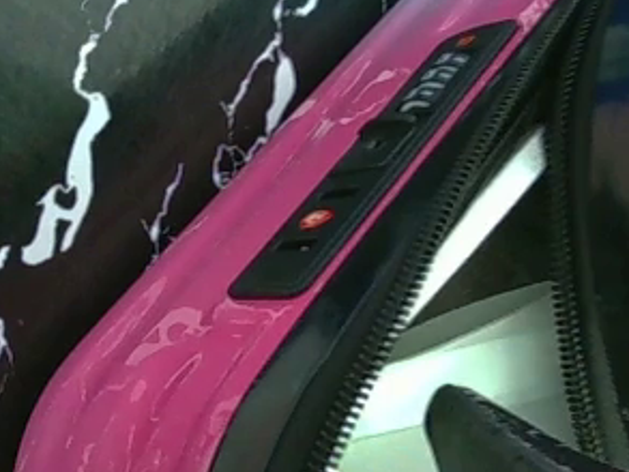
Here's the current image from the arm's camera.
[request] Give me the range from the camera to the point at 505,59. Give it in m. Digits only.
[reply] 0.193
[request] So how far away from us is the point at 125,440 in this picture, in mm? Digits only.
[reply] 170
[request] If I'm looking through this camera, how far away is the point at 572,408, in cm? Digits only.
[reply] 17.4
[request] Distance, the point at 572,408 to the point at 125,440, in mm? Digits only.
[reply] 92
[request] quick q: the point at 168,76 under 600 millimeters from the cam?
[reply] yes
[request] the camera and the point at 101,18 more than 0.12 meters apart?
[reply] yes
